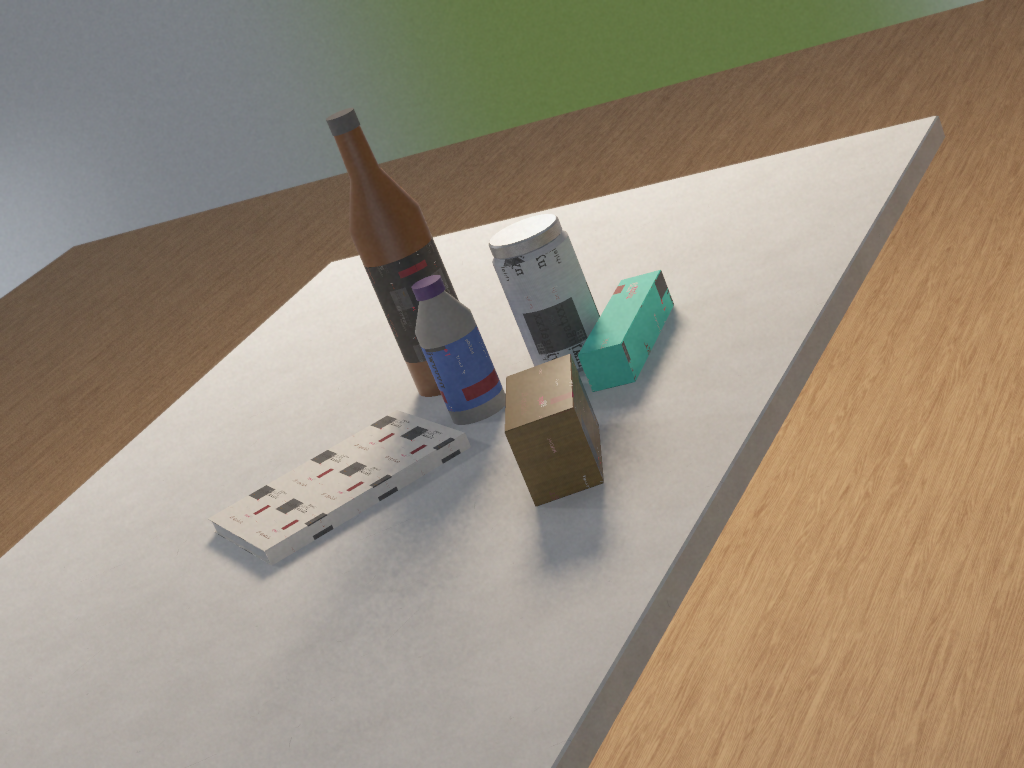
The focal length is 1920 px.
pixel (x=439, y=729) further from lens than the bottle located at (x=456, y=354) No
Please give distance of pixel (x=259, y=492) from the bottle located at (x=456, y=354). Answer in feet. Approximately 0.8 feet.
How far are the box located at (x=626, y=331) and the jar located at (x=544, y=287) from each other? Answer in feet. About 0.3 feet apart.
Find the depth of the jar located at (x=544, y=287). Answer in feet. About 6.1 feet from the camera.
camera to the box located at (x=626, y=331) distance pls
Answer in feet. Looks like 6.0 feet.
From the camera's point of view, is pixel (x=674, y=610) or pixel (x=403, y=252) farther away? It would be pixel (x=403, y=252).
